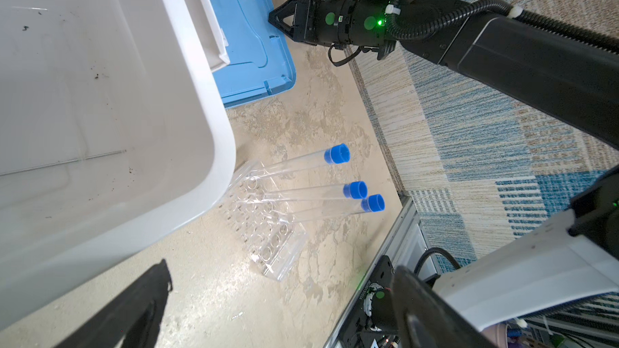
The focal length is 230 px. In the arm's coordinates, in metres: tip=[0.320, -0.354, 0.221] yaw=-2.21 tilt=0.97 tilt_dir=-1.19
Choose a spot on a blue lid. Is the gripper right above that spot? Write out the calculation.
Blue lid: pixel (373, 204)
Where the gripper would land: (164, 249)
Offset right in the image ≈ 0.153 m
Offset up in the image ≈ 0.039 m
Image right, in the arm's axes = (cos(yaw), sin(yaw)) = (cos(-2.21), sin(-2.21)) = (-0.597, -0.803)
Image up, in the arm's axes = (-sin(yaw), cos(yaw)) = (0.803, -0.597)
Move = offset right × image right + offset up × image up = 0.153 × (-0.597, -0.803) + 0.039 × (0.803, -0.597) = (-0.060, -0.146) m
Goal = tip + move = (0.320, -0.354) + (-0.060, -0.146) = (0.260, -0.500) m
Distance to move = √((-0.060)² + (-0.146)²) = 0.158 m
Lined up (within 0.02 m)? 0.158 ≥ 0.02, so no
